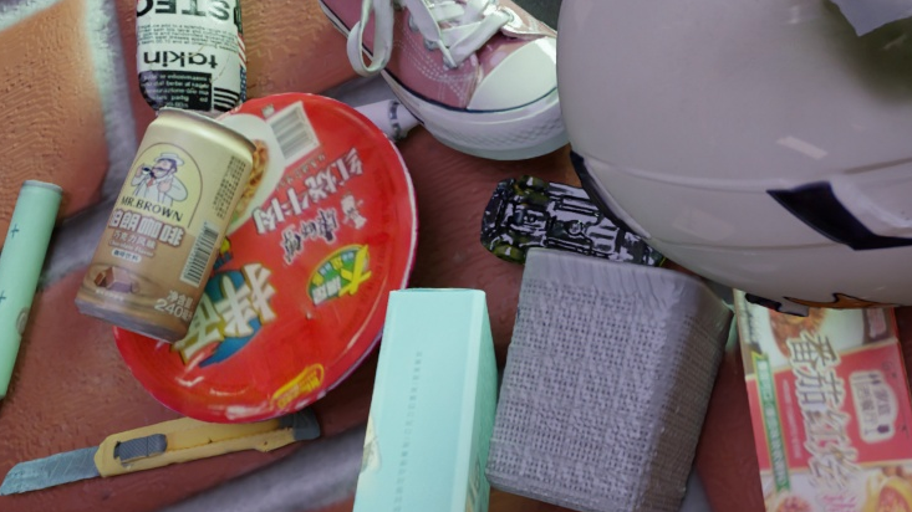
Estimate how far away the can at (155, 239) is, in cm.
60.9
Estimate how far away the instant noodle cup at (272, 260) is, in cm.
65.3
